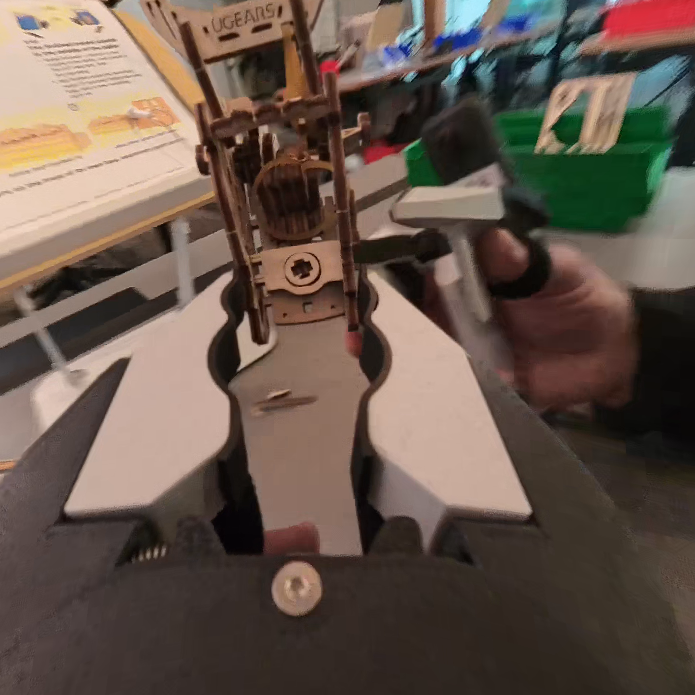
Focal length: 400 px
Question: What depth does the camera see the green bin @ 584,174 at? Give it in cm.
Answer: Estimated at 47.1 centimetres.

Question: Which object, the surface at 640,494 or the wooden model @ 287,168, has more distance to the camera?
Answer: Looks like the surface at 640,494.

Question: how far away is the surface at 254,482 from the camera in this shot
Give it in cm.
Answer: Its depth is about 28.7 centimetres.

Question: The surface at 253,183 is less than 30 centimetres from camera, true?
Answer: Yes.

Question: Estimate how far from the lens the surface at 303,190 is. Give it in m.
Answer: 0.128 metres from the camera.

